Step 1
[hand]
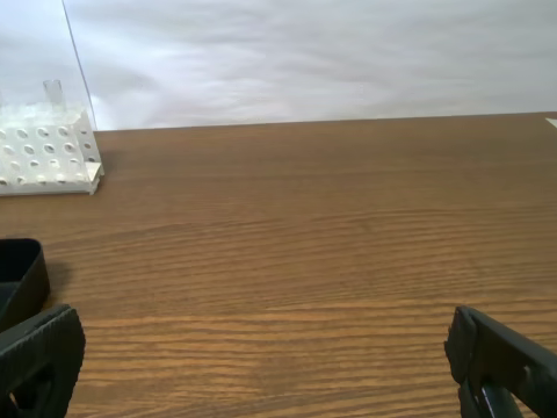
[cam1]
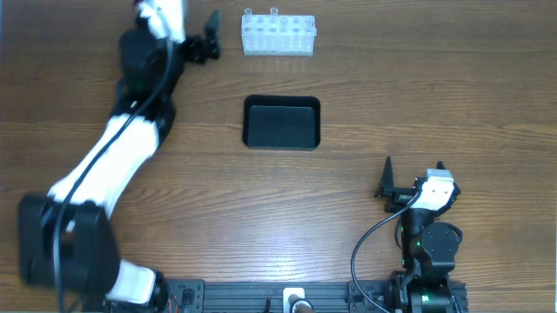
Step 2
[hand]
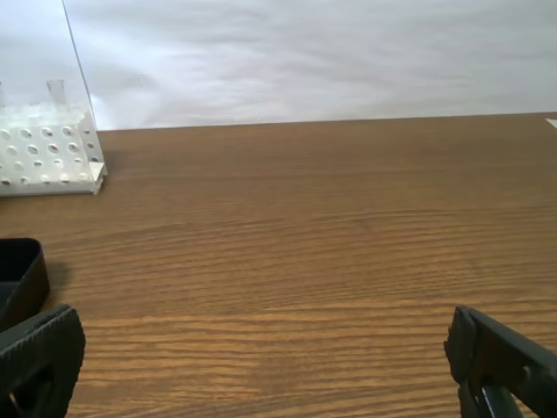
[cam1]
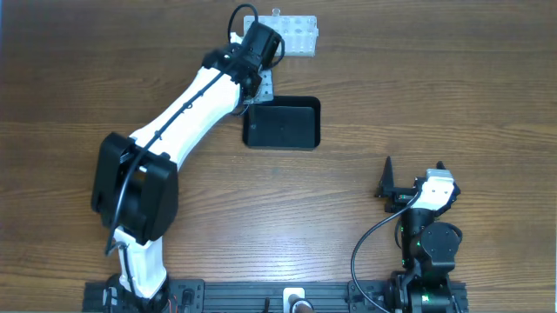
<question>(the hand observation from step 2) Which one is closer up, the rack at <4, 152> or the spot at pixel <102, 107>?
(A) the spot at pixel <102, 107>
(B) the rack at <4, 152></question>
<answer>B</answer>
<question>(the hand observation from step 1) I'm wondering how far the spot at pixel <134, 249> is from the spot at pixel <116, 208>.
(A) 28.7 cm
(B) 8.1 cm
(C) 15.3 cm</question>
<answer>B</answer>
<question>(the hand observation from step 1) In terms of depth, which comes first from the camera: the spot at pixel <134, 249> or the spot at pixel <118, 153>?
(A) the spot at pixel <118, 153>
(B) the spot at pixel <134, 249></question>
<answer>B</answer>
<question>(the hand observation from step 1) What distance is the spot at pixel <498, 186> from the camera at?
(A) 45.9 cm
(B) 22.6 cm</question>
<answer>A</answer>
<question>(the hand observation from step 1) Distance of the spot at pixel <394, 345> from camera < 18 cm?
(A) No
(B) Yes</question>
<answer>A</answer>
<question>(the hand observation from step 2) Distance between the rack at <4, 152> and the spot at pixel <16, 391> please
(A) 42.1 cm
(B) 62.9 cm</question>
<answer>A</answer>
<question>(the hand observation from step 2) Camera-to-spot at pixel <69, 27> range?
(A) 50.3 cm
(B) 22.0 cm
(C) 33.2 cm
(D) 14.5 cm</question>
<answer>A</answer>
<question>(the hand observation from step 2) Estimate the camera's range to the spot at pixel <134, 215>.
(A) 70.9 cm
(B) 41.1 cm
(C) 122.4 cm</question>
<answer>B</answer>
